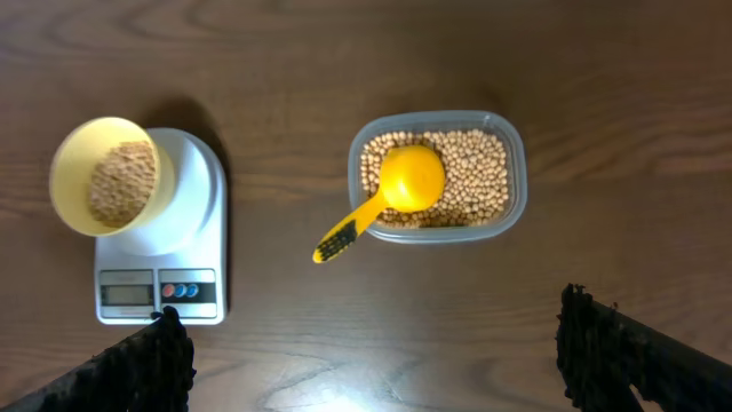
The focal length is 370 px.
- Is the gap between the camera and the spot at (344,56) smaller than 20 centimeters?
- no
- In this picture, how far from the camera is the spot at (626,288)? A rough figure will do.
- Maybe 38 centimeters.
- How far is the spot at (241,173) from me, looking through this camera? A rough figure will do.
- Its depth is about 44 centimeters.
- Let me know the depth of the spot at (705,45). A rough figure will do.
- 39 centimeters.
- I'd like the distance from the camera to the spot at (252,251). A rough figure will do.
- It's 43 centimeters away.
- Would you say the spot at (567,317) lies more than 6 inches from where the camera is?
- no
